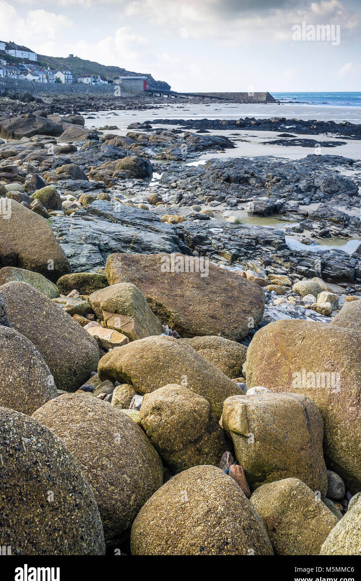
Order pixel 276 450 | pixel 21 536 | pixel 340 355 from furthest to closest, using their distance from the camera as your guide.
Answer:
pixel 340 355 → pixel 276 450 → pixel 21 536

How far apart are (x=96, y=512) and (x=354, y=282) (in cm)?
840

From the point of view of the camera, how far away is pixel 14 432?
73.0 inches

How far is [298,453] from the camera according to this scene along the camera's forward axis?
10.3 feet

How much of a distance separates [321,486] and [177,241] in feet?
23.0

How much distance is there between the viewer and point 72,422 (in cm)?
264

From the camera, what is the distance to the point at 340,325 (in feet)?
17.5

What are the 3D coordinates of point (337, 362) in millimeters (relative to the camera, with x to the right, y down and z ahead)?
(1420, 647, 3752)

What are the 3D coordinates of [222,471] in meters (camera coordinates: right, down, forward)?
(0.26, 1.11, 2.56)

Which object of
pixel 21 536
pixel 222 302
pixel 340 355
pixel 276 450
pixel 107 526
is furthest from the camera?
pixel 222 302

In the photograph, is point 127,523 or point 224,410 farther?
point 224,410

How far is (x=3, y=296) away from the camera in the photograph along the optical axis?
421 cm

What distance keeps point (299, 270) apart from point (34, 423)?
8.32m

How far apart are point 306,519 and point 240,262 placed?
301 inches

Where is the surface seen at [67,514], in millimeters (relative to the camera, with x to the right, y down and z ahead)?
(-517, 1023, 1918)

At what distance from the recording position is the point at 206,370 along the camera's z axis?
12.4ft

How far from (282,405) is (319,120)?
55.8 meters

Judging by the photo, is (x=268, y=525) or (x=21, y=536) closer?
(x=21, y=536)

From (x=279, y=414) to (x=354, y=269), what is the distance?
23.3ft

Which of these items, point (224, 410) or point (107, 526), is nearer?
point (107, 526)

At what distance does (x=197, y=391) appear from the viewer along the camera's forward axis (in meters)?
3.57

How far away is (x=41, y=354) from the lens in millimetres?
3754

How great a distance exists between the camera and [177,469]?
308 centimetres
